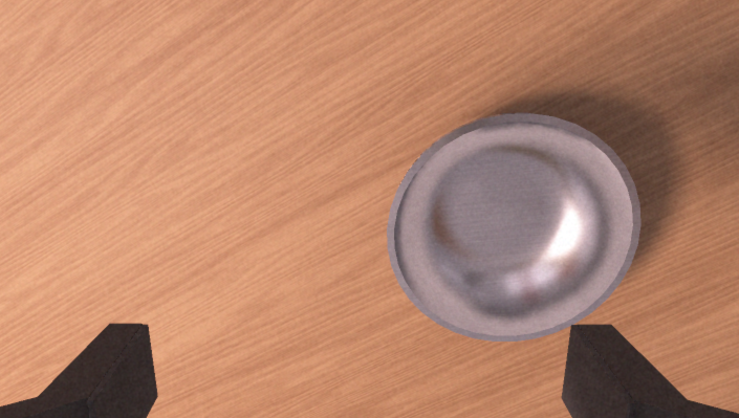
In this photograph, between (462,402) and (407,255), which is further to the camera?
(462,402)

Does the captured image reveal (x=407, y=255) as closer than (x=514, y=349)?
Yes

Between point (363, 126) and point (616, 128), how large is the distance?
0.108m

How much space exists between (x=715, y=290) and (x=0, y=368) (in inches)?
14.70

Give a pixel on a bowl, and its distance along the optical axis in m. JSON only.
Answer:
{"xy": [513, 226], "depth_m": 0.261}

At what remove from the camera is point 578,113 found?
9.69 inches

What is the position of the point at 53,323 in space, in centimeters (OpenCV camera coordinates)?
(-16.9, 6.1, 29.5)

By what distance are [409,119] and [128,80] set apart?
12.5 centimetres

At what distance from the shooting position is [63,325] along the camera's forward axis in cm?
29.6

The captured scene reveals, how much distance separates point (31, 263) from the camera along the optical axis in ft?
0.929

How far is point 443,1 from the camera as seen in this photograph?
0.763ft

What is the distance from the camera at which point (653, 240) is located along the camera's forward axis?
10.41 inches

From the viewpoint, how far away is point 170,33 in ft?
0.791

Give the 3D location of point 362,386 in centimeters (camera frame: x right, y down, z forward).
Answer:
(-0.4, 9.4, 30.0)

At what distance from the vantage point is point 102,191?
26.8cm

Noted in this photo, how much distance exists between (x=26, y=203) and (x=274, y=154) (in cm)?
12.7

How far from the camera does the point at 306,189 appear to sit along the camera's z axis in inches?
10.35
